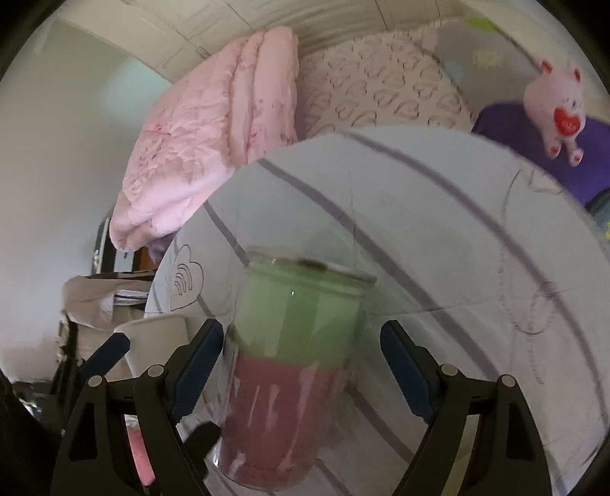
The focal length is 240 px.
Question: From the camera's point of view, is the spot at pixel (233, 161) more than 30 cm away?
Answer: Yes

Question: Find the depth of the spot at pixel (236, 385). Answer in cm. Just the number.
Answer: 9.0

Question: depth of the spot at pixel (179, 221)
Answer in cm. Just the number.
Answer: 73.8

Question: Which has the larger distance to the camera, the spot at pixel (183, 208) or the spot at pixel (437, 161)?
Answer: spot at pixel (183, 208)

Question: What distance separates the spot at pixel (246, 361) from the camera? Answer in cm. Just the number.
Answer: 9.0

